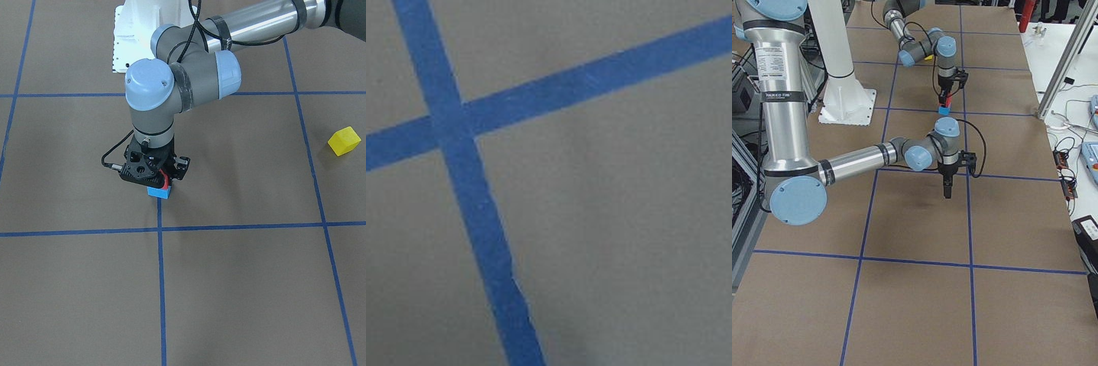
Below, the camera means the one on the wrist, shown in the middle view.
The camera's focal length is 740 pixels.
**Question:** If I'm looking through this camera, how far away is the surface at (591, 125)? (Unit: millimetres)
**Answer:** 208 millimetres

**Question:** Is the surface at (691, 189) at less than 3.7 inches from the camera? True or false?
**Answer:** false

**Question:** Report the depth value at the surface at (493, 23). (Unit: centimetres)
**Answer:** 20.9 centimetres

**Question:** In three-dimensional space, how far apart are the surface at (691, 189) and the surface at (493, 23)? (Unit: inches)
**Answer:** 2.9 inches

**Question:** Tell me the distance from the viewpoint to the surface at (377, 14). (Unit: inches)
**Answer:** 8.2 inches

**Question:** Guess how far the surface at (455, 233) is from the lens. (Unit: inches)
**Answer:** 8.2 inches

